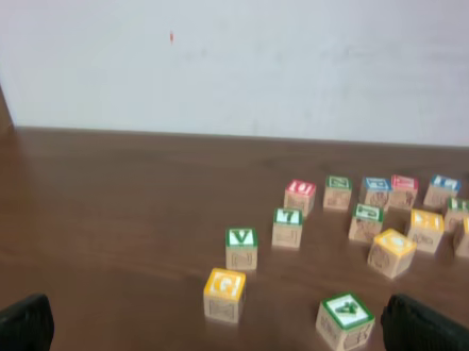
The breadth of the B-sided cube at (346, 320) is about 4 centimeters.
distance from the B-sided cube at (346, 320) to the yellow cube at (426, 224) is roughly 16 centimeters
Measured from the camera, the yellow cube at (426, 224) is 35 centimeters away.
